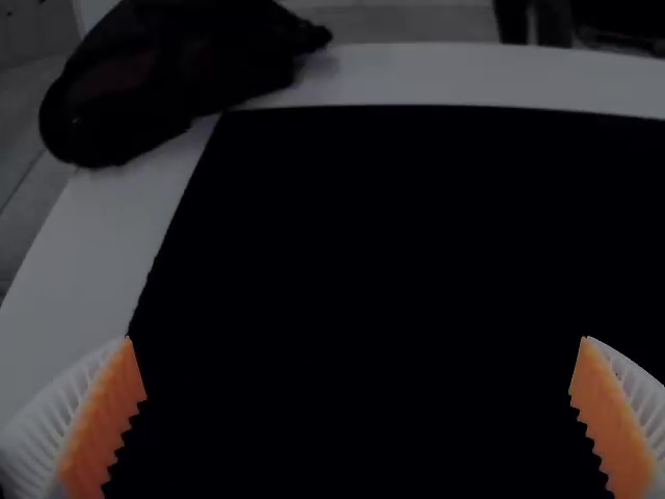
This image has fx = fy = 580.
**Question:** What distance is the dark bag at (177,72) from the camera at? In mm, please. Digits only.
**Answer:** 675

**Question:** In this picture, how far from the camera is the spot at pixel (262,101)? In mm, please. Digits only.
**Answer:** 803

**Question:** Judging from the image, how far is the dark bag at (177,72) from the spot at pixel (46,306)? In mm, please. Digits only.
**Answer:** 343

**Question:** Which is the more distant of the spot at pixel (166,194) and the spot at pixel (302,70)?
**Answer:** spot at pixel (302,70)

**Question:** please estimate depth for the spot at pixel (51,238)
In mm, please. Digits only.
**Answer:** 613

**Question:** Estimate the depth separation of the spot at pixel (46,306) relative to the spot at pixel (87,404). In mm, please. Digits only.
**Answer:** 434

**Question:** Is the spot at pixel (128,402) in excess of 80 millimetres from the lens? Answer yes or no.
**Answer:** yes

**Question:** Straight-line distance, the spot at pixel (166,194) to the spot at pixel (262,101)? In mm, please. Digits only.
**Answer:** 232

